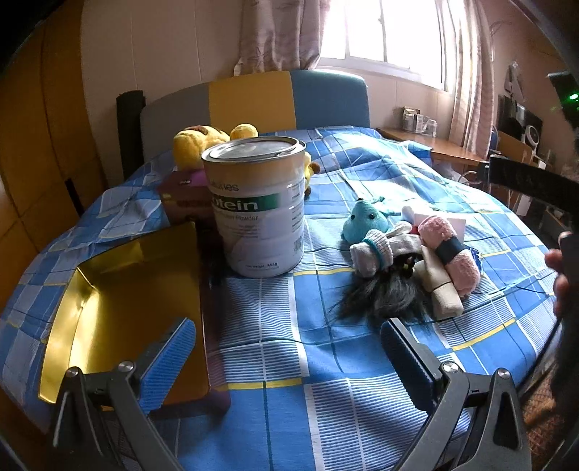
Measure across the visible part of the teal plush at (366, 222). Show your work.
Physical span ≈ 7.2 cm
Endpoints: (347, 244), (378, 210)
Span in pixels = √((378 - 347)² + (244 - 210)²) = 46 px
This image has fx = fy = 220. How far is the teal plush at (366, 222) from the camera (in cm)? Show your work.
Distance from the camera = focal length × physical span / span in pixels = 220 × 7.2 / 46 = 34.4 cm
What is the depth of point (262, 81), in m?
0.779
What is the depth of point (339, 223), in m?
0.403
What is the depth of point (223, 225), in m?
0.267
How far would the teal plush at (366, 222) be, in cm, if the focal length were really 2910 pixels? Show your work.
Distance from the camera = focal length × physical span / span in pixels = 2910 × 7.2 / 46 = 455.5 cm
